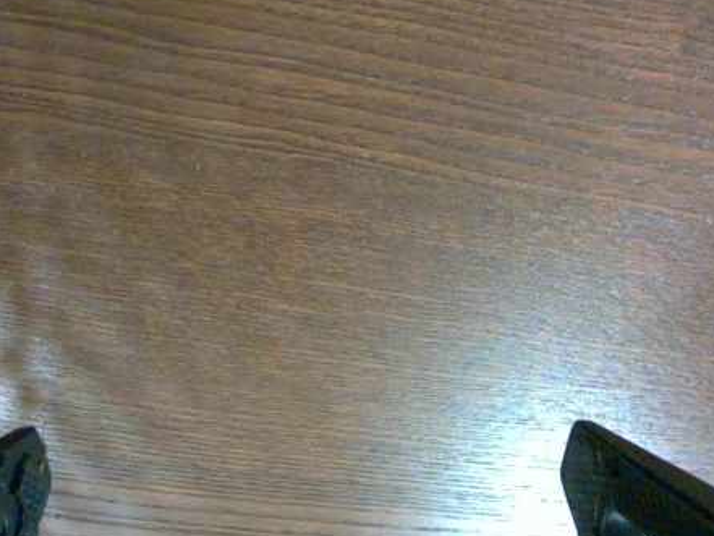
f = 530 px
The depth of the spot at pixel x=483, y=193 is 19.2 cm.
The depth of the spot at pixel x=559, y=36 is 18.0 cm.
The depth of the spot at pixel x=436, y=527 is 22.6 cm.
